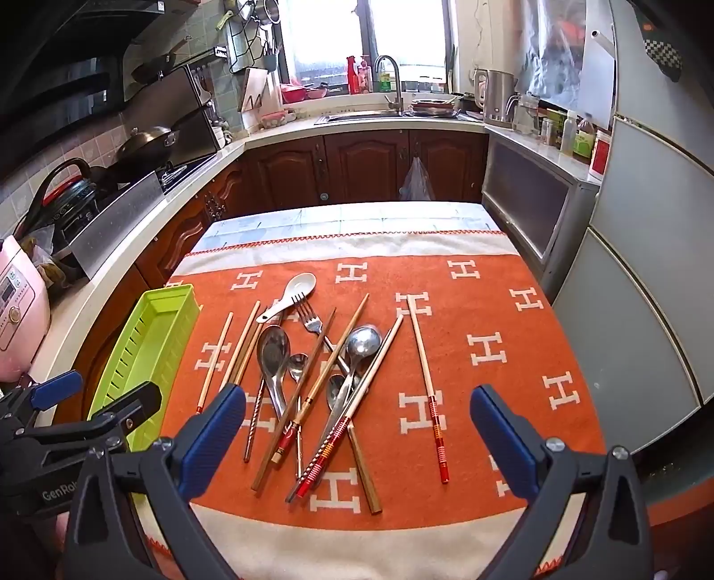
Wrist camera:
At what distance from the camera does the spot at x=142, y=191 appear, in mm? around 473 millimetres
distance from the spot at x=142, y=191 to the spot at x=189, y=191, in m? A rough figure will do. around 0.16 metres
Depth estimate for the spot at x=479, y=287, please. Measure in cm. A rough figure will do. around 37 centimetres
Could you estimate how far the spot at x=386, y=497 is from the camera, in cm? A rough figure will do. around 20 centimetres
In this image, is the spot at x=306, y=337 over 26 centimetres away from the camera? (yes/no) yes
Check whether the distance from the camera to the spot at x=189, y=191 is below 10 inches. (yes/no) no
